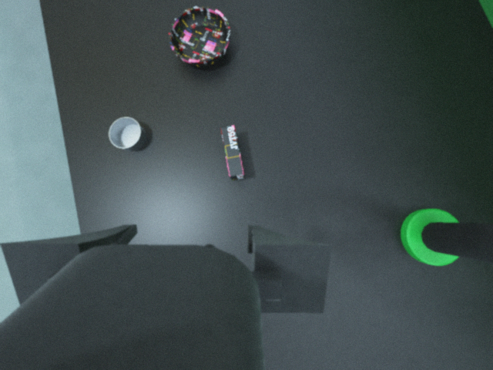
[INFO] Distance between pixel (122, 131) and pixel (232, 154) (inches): 8.8
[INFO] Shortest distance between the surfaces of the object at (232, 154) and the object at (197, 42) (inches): 5.2
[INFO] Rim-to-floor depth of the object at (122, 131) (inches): 1.0
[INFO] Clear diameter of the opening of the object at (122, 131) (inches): 2.2
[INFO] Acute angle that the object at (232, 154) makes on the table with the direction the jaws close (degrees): 79
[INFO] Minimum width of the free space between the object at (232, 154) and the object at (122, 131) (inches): 5.7
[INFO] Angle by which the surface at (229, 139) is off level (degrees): 0
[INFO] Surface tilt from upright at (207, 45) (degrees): 90
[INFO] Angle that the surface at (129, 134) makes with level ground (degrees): 0
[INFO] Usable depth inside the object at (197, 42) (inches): 1.1
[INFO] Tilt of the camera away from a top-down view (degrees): 9
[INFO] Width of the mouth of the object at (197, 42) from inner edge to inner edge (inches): 4.2
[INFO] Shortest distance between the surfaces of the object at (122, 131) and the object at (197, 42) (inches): 5.5
